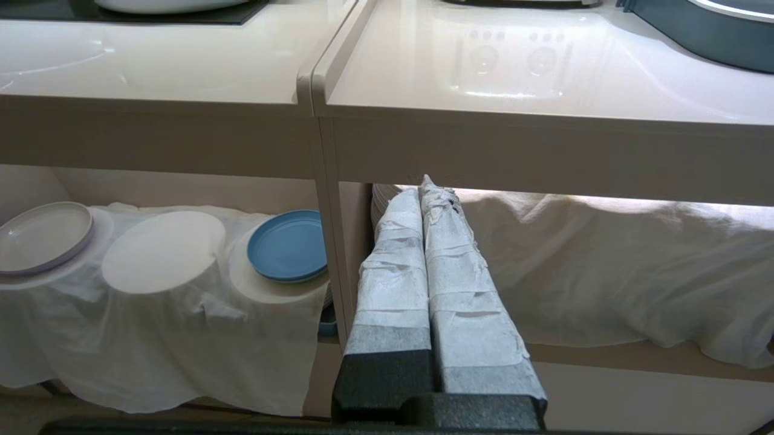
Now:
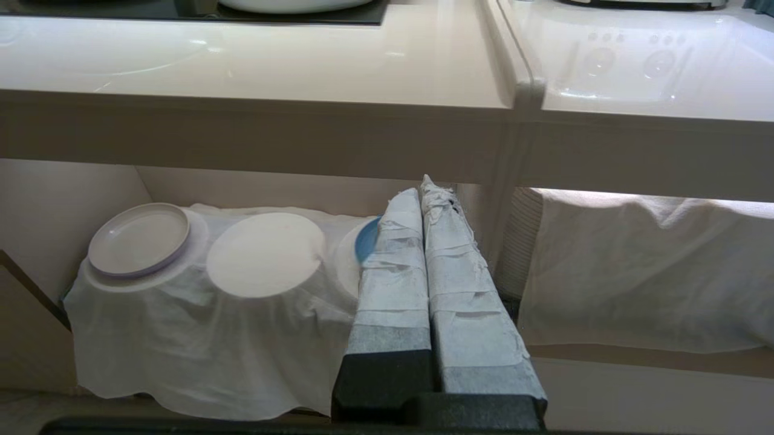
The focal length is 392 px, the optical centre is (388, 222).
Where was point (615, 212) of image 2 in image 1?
[475, 207]
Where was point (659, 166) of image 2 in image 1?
[457, 159]
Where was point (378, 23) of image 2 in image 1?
[240, 23]
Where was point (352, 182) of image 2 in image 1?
[260, 181]
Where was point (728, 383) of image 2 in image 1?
[607, 376]
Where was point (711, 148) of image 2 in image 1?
[498, 141]
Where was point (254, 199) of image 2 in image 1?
[168, 198]
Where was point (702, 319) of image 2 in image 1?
[582, 313]
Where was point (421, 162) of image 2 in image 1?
[237, 157]
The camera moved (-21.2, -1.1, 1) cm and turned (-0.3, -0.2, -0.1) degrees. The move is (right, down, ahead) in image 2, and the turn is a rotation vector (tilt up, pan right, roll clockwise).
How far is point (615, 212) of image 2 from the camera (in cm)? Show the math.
Same point in image 1: (475, 207)
Lens distortion: small
Without the rotation = (475, 207) rotated by (0.3, 0.2, 0.1) degrees = (476, 205)
Parallax in x = 476 − 615 = -139 px
Pixels from centre = 476 − 388 = 88 px
Depth = (focal length × move right − pixels from centre × move ahead) ÷ parallax = (392 × (-21.2) − 88 × 1) ÷ (-139) = (-8310.4 − 88) ÷ (-139) = -8398.4 ÷ (-139) = 60.4 cm
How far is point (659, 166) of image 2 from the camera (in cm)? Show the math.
Same point in image 1: (457, 159)
Lens distortion: small
Without the rotation = (457, 159) rotated by (0.3, 0.2, 0.1) degrees = (459, 157)
Parallax in x = 459 − 659 = -200 px
Pixels from centre = 459 − 388 = 71 px
Depth = (focal length × move right − pixels from centre × move ahead) ÷ parallax = (392 × (-21.2) − 71 × 1) ÷ (-200) = (-8310.4 − 71) ÷ (-200) = -8381.4 ÷ (-200) = 41.9 cm
